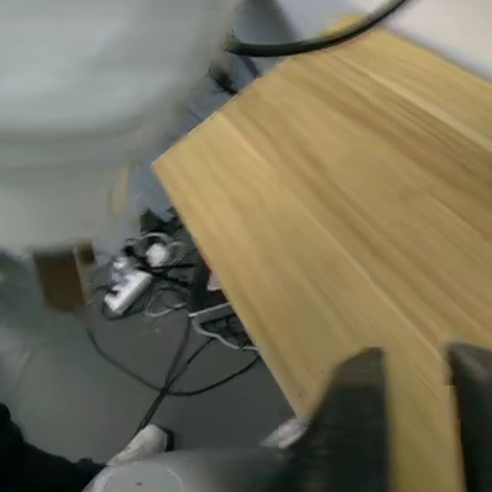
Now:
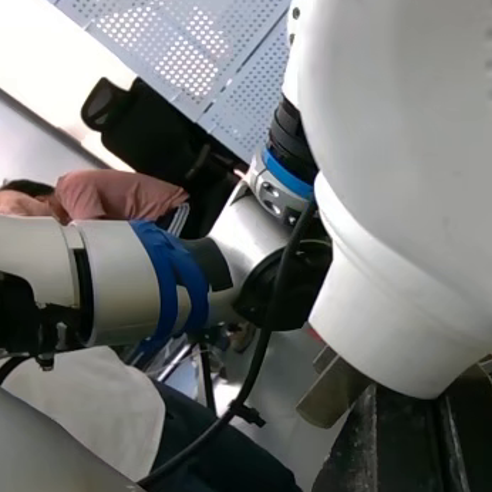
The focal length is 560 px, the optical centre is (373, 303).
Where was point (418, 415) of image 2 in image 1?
on the gripper
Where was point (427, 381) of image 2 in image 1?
moved
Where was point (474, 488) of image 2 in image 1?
on the gripper
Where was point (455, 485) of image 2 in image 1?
on the gripper
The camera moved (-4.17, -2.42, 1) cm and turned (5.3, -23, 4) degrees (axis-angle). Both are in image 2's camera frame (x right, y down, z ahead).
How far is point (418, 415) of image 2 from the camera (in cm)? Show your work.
In image 1: it moves with the camera, so can't triangulate
Depth by eye ≈ 6.9 cm
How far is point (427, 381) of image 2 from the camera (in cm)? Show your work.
In image 1: it moved, so can't triangulate
Depth by eye ≈ 6.8 cm
